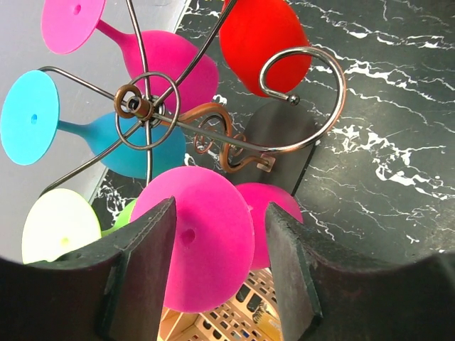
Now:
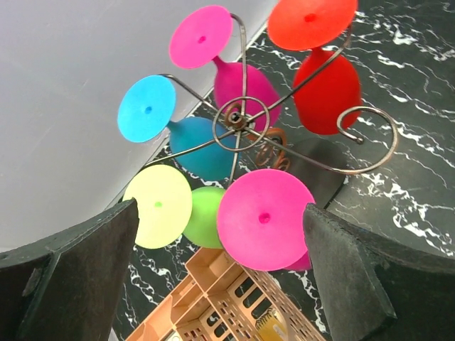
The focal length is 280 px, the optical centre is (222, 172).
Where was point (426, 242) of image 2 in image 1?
[416, 190]
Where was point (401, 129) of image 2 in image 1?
[366, 70]
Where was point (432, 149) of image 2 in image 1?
[404, 84]
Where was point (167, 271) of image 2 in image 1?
hidden
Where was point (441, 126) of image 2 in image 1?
[410, 56]
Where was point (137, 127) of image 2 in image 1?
[25, 144]
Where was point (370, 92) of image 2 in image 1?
[324, 35]
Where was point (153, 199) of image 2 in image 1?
[57, 235]
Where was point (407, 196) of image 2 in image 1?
[387, 144]
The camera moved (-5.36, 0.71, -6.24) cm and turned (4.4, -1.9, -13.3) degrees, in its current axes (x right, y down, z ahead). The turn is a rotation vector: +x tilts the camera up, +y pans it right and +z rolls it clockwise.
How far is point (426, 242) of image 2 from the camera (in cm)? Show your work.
Match in image 1: (416, 190)
Lens distortion: small
Without the rotation = (416, 190) rotated by (-4.4, 1.9, 13.3) degrees = (421, 259)
Parallax in y = 259 - 242 = 17 px
Pixels from centre = 259 - 172 = 87 px
Depth = (focal length · move down - pixels from centre · move ahead) / parallax = (280 · 0.71 - 87 · (-6.24)) / 17 = (198.8 - (-542.88)) / 17 = 741.68 / 17 = 43.6 cm
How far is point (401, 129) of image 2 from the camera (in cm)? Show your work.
Match in image 1: (366, 70)
Lens distortion: small
Without the rotation = (366, 70) rotated by (-4.4, 1.9, 13.3) degrees = (392, 128)
Parallax in x = 392 - 401 = -9 px, too small to triangulate
Depth by eye ≈ 49.5 cm
